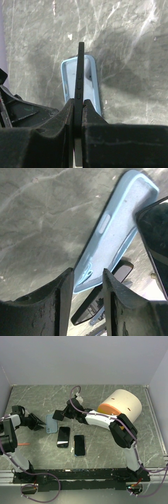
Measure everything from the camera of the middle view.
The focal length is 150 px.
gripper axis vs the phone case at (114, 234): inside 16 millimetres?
No
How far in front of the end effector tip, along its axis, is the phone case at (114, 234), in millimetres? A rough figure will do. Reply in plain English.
Approximately 53 millimetres.
